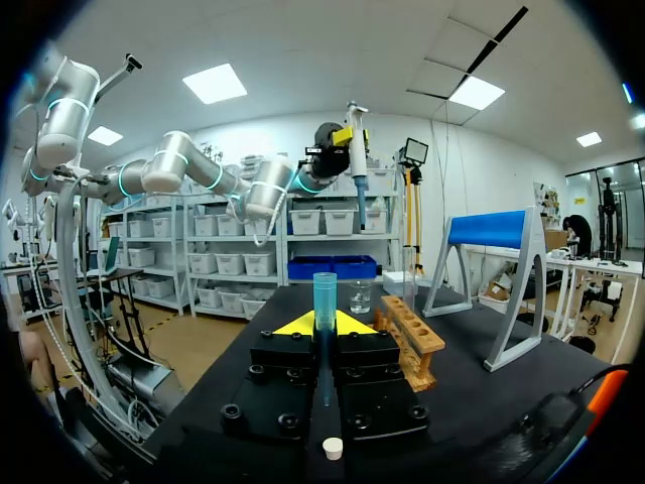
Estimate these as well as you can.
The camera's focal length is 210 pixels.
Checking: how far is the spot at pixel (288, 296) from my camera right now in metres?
approx. 0.76 m
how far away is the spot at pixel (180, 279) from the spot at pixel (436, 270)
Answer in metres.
approx. 2.93 m
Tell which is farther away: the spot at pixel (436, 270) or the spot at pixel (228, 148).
the spot at pixel (228, 148)
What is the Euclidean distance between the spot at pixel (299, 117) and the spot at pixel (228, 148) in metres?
approx. 1.08 m
